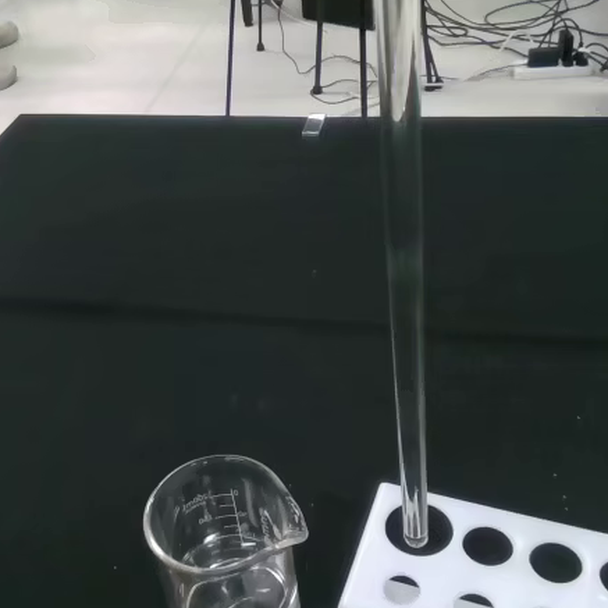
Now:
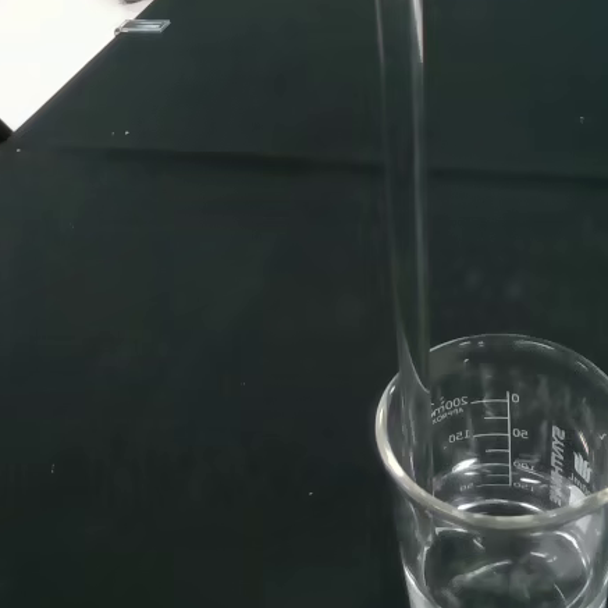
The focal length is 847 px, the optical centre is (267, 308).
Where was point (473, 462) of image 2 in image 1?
[217, 535]
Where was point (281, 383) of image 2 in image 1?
[94, 487]
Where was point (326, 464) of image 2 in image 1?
[126, 544]
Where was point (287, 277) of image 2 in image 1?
[98, 403]
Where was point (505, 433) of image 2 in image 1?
[234, 514]
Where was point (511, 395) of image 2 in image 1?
[233, 491]
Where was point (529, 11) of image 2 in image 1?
[280, 181]
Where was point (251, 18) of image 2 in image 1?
[66, 177]
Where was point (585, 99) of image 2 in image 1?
[314, 256]
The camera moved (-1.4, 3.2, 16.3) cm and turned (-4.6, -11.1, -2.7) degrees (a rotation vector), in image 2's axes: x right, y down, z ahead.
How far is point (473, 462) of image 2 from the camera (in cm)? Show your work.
Same point in image 1: (217, 535)
Lens distortion: small
Without the rotation = (217, 535) rotated by (4.6, 11.1, 2.7) degrees = (372, 466)
Disparity in x = 372 − 473 = -101 px
Pixels from centre = 372 − 267 = 105 px
Depth = (focal length × move right − pixels from centre × move ahead) ÷ disparity = (847 × (-1.4) − 105 × 16.3) ÷ (-101) = (-1185.8 − 1711.5) ÷ (-101) = -2897.3 ÷ (-101) = 28.7 cm
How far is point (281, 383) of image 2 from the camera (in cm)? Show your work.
Same point in image 1: (94, 487)
Lens distortion: small
Without the rotation = (94, 487) rotated by (4.6, 11.1, 2.7) degrees = (255, 410)
Disparity in y = 410 − 383 = 27 px
Pixels from centre = 410 − 308 = 102 px
Depth = (focal length × move down − pixels from centre × move ahead) ÷ disparity = (847 × 3.2 − 102 × 16.3) ÷ 27 = (2710.4 − 1662.6) ÷ 27 = 1047.8 ÷ 27 = 38.8 cm
